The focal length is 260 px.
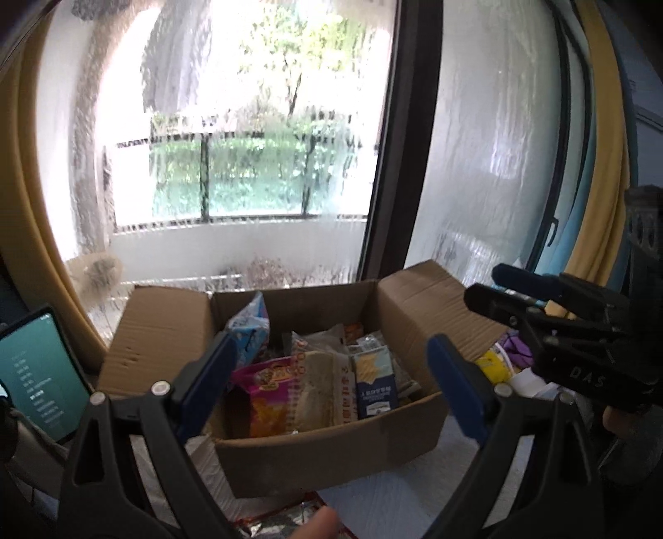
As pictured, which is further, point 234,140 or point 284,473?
point 234,140

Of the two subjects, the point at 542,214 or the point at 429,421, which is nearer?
the point at 429,421

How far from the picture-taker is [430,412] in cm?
23.0

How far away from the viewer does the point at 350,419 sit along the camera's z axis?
0.880 ft

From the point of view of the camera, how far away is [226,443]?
0.16 m

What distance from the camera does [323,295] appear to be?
1.362 feet

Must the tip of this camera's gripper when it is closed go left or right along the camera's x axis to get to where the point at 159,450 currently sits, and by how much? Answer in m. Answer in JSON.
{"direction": "left", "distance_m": 0.044}

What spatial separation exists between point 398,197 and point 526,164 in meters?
0.53

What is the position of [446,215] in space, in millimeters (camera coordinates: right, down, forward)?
(254, -115, 507)

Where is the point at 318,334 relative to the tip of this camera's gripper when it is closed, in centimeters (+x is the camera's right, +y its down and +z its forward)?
(-1.6, 6.4, 24.1)

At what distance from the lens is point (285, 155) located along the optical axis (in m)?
0.38

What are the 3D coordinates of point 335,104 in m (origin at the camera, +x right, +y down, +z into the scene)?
(0.010, -0.269, 0.358)

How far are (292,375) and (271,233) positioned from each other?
255 millimetres

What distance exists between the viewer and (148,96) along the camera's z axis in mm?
245

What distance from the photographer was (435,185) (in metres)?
0.46

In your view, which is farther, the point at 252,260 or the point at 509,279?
the point at 252,260

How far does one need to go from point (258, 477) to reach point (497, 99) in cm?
78.4

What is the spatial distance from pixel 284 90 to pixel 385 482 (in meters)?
0.57

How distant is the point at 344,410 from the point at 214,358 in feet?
0.78

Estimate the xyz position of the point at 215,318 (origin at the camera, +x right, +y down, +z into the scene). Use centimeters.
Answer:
(-16.7, 7.4, 34.3)

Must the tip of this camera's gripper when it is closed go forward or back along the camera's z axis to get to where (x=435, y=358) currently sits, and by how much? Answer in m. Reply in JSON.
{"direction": "back", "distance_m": 0.032}

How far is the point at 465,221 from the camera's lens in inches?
21.43

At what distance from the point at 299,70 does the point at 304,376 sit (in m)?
0.43

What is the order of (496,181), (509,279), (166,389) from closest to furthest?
1. (166,389)
2. (509,279)
3. (496,181)

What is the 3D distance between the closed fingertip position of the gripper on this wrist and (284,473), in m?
0.17

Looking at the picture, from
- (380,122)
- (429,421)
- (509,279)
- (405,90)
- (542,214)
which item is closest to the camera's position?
(509,279)

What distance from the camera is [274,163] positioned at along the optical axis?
0.38 meters
